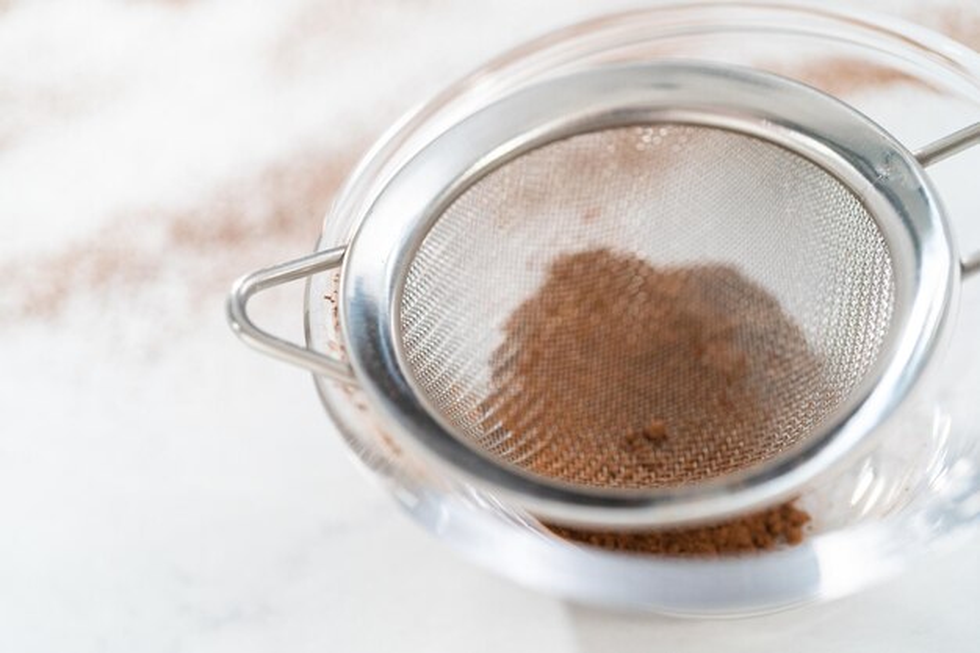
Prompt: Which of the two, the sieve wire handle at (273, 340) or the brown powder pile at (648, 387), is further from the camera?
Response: The brown powder pile

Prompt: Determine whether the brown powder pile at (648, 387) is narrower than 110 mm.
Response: Yes

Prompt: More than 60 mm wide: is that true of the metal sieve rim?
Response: Yes

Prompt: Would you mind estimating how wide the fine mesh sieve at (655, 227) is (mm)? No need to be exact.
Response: About 129 mm

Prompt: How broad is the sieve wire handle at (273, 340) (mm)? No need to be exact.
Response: About 29 mm

